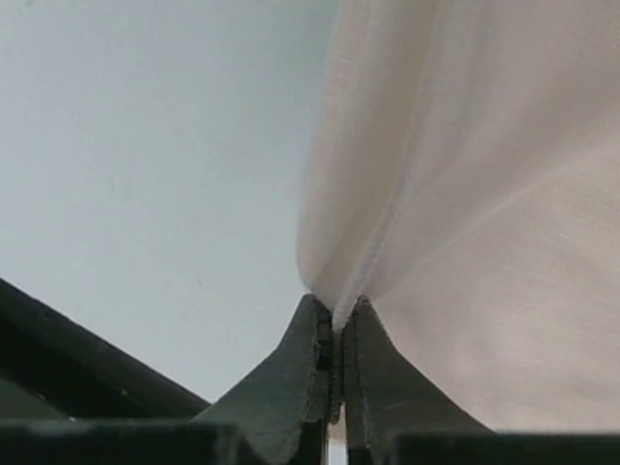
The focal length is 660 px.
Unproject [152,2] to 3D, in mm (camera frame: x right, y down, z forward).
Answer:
(-42, -61, 177)

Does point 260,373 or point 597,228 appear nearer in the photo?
point 260,373

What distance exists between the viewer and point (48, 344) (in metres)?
0.250

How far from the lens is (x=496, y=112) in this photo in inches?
6.23

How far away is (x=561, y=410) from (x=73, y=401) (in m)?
0.176

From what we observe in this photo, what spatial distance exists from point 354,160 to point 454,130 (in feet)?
0.090

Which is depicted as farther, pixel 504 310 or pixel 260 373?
pixel 504 310

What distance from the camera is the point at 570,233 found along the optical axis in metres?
0.171

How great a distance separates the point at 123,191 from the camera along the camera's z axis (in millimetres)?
206

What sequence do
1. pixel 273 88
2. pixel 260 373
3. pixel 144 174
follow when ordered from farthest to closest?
pixel 144 174, pixel 273 88, pixel 260 373

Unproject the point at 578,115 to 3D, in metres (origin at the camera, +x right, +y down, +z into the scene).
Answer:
(0.065, -0.028, 0.155)

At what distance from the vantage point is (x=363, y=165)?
6.83 inches

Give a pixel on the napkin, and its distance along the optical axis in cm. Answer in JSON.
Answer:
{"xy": [607, 128], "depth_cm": 15.6}

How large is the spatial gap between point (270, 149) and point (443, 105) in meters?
0.051

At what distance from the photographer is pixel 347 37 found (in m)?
0.166

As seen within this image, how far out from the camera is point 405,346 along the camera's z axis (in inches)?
7.75

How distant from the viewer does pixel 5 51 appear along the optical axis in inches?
7.66

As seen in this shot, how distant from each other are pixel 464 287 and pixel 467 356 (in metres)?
0.023
